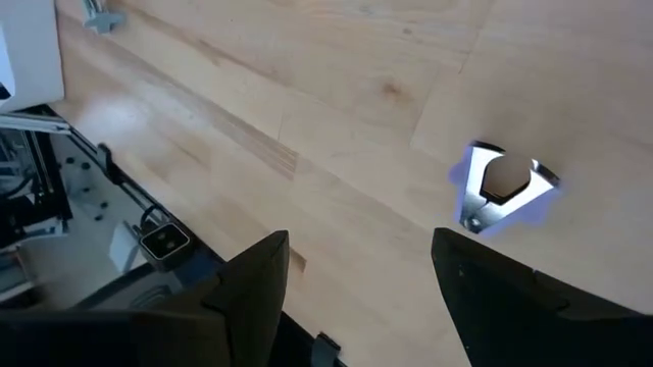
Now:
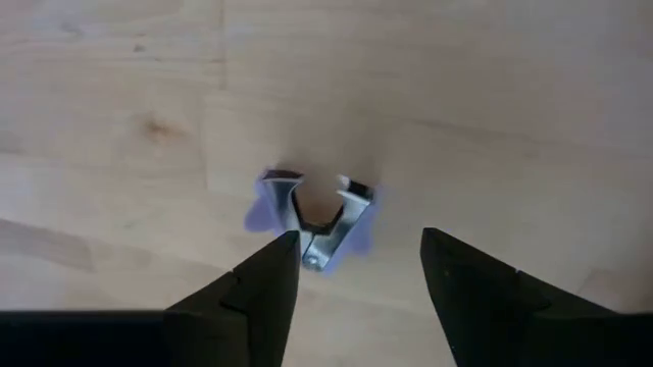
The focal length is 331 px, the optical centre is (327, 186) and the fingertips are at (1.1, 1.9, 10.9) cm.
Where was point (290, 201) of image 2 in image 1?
[483, 169]
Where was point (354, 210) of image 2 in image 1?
[536, 190]
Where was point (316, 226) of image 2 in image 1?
[491, 196]
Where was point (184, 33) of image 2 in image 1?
[447, 27]
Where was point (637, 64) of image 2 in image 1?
out of view
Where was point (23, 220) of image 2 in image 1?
[264, 130]
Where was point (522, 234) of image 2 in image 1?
out of view
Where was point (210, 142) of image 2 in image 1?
[430, 110]
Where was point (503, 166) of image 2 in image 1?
out of view
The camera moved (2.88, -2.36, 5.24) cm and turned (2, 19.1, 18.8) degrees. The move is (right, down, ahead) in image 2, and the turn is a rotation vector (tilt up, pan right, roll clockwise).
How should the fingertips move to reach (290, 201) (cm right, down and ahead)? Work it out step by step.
Match in image 1: (483, 169)
Lens distortion: small
Without the rotation = (483, 169) rotated by (-2, -19.1, -18.8) degrees = (354, 154)
Parallax in x = 354 - 290 = 64 px
Pixels from centre = 354 - 327 = 27 px
Depth = (focal length * move right - pixels from centre * move ahead) / parallax = (331 * 2.88 - 27 * 5.24) / 64 = (953.28 - 141.48) / 64 = 811.8 / 64 = 12.7 cm
Right of the camera = (x - centre x) * depth / focal length = (290 - 327) * 12.7 / 331 = -1.4 cm
Down from the camera = (y - centre y) * depth / focal length = (201 - 186) * 12.7 / 331 = 0.6 cm
From the fingertips = (right, down, depth) - fingertips = (-1.4, 0.6, 12.7) - (1.1, 1.9, 10.9) = (-2.5, -1.3, 1.8) cm
Would closing now pinch that exact spot? no
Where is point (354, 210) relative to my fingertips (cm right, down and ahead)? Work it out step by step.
Match in image 1: (536, 190)
Lens distortion: small
Without the rotation = (536, 190) rotated by (-2, -19.1, -18.8) degrees = (399, 158)
Parallax in y = 158 - 210 = -52 px
Pixels from centre = 158 - 186 = -28 px
Depth = (focal length * move down - pixels from centre * move ahead) / parallax = (331 * (-2.36) - (-28) * 5.24) / (-52) = (-781.16 - (-146.72)) / (-52) = -634.44 / (-52) = 12.2 cm
Right of the camera = (x - centre x) * depth / focal length = (354 - 327) * 12.2 / 331 = 1.0 cm
Down from the camera = (y - centre y) * depth / focal length = (210 - 186) * 12.2 / 331 = 0.9 cm
From the fingertips = (right, down, depth) - fingertips = (1.0, 0.9, 12.2) - (1.1, 1.9, 10.9) = (-0.1, -1.0, 1.3) cm
Would closing now pinch that exact spot? no
